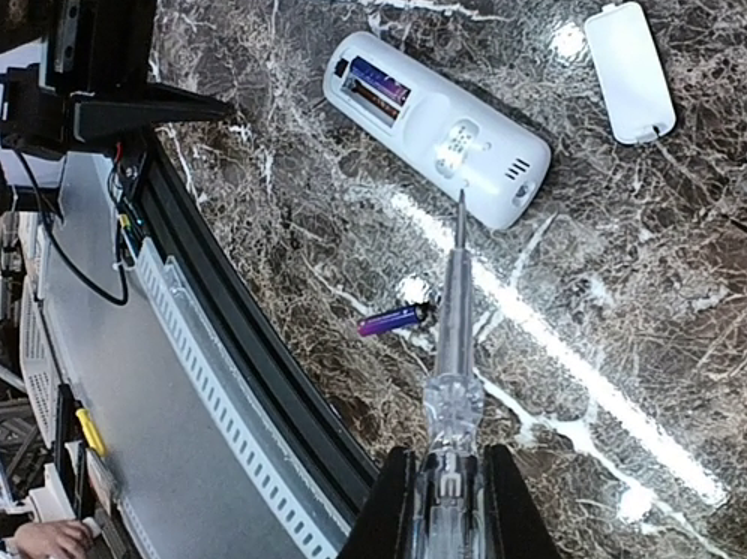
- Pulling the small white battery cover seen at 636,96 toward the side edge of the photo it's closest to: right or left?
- right
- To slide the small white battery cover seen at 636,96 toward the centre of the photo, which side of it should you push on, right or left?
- right
